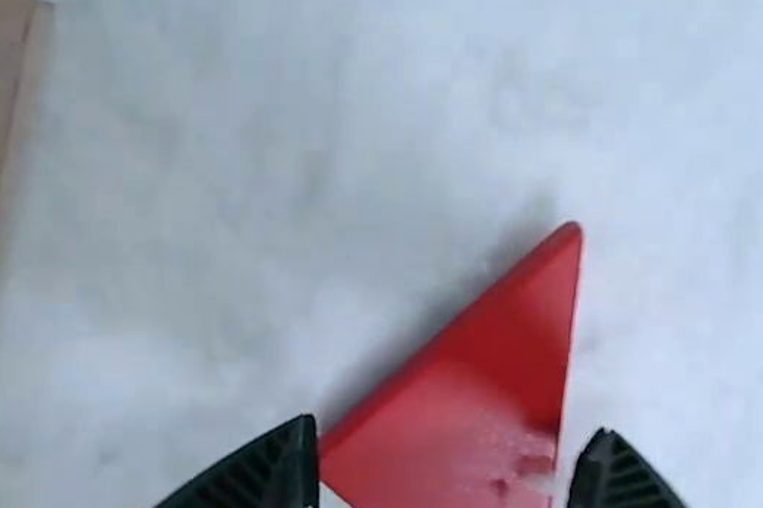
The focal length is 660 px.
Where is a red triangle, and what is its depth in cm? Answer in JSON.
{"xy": [432, 451], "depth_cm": 12.4}
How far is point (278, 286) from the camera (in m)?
0.12
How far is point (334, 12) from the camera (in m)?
0.11
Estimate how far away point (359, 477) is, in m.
0.12
